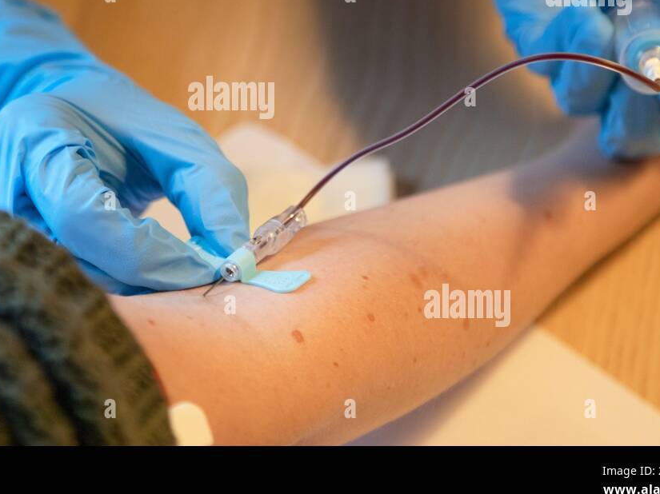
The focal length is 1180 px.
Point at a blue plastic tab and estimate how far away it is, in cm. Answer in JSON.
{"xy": [266, 276], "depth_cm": 45.9}
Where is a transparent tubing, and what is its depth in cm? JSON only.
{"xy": [297, 217], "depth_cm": 48.4}
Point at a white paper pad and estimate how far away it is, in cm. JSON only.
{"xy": [453, 417], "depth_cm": 49.7}
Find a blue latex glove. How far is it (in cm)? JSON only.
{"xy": [64, 141], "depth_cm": 46.1}
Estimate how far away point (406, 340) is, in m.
0.467
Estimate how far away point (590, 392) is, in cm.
49.6
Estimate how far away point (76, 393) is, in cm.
35.2
